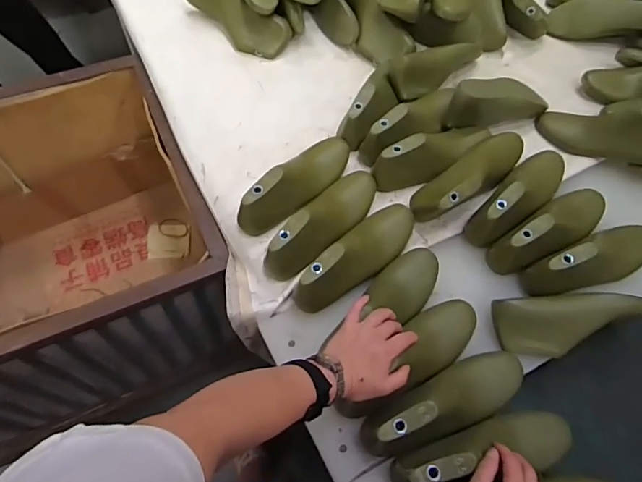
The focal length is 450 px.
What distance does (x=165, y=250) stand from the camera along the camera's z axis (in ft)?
3.97

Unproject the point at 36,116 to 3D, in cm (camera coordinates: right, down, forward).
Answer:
(-59.5, -26.1, 93.6)

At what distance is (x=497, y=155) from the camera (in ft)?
2.41

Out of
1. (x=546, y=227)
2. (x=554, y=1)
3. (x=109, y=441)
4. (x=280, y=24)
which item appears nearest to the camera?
(x=109, y=441)

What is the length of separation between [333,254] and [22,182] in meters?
0.86

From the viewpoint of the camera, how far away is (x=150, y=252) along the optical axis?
3.964 ft

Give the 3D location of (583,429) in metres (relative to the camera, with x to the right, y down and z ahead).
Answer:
(0.373, 0.268, 0.637)

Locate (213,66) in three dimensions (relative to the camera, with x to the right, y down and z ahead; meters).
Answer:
(-0.215, -0.350, 0.898)

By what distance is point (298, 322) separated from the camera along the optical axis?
26.10 inches

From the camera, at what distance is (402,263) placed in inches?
26.57

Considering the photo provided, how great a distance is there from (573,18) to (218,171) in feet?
2.65

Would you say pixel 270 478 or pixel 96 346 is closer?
pixel 96 346

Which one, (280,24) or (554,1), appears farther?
(554,1)

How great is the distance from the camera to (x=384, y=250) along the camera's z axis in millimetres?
667

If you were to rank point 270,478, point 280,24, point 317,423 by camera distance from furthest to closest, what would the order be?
point 270,478
point 280,24
point 317,423

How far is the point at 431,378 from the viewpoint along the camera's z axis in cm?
60.0

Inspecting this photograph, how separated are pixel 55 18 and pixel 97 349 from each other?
1.89 metres

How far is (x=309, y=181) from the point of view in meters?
0.73

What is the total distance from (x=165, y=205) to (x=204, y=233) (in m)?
0.53

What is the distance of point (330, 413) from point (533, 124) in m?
0.65

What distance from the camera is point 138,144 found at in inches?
43.89

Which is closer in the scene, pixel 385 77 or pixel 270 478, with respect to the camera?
pixel 385 77

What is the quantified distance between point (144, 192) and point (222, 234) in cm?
59.1
